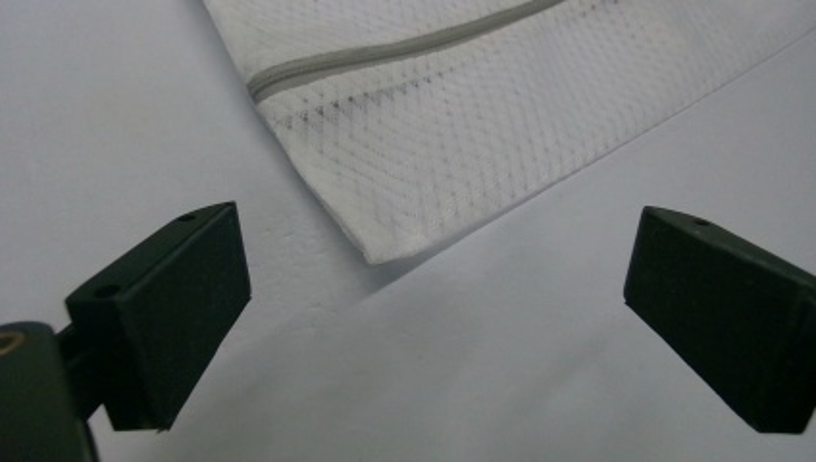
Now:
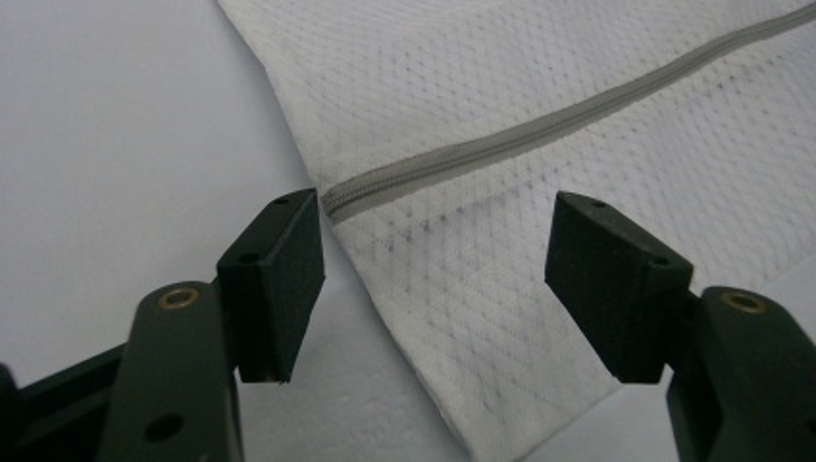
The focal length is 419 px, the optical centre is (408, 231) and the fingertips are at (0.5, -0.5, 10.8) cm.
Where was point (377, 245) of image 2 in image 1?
[293, 116]
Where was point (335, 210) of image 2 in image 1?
[258, 92]
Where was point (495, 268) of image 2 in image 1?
[396, 139]
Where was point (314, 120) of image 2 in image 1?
[241, 27]
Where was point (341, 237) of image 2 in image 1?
[263, 112]
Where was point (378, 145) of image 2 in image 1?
[295, 44]
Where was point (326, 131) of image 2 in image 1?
[250, 35]
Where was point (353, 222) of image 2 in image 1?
[273, 99]
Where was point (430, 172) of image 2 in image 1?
[339, 64]
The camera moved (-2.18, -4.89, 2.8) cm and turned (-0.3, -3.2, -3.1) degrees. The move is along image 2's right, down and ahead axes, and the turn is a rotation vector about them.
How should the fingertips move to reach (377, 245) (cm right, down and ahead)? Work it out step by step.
Same point in image 1: (293, 116)
Lens distortion: small
With the camera's turn undone = (293, 116) rotated by (0.3, 3.2, 3.1) degrees = (324, 110)
Parallax in y = 110 - 245 = -135 px
Pixels from centre = 110 - 231 = -121 px
Depth = (focal length · move down - pixels from centre · move ahead) / parallax = (419 · (-4.89) - (-121) · 2.8) / (-135) = (-2048.91 - (-338.8)) / (-135) = -1710.11 / (-135) = 12.7 cm
Right of the camera = (x - centre x) · depth / focal length = (377 - 408) · 12.7 / 419 = -0.9 cm
Down from the camera = (y - centre y) · depth / focal length = (245 - 231) · 12.7 / 419 = 0.4 cm
Offset = (right, down, depth) - fingertips = (-0.9, 0.4, 12.7) - (0.5, -0.5, 10.8) = (-1.4, 0.9, 1.9) cm
If I closed now, would that point be between the fingertips? no
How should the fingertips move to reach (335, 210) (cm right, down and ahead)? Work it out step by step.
Same point in image 1: (258, 92)
Lens distortion: small
With the camera's turn undone = (258, 92) rotated by (0.3, 3.2, 3.1) degrees = (291, 85)
Parallax in y = 85 - 210 = -125 px
Pixels from centre = 85 - 231 = -146 px
Depth = (focal length · move down - pixels from centre · move ahead) / parallax = (419 · (-4.89) - (-146) · 2.8) / (-125) = (-2048.91 - (-408.8)) / (-125) = -1640.11 / (-125) = 13.1 cm
Right of the camera = (x - centre x) · depth / focal length = (335 - 408) · 13.1 / 419 = -2.3 cm
Down from the camera = (y - centre y) · depth / focal length = (210 - 231) · 13.1 / 419 = -0.7 cm
Offset = (right, down, depth) - fingertips = (-2.3, -0.7, 13.1) - (0.5, -0.5, 10.8) = (-2.8, -0.2, 2.3) cm
If I closed now, would that point be between the fingertips? no
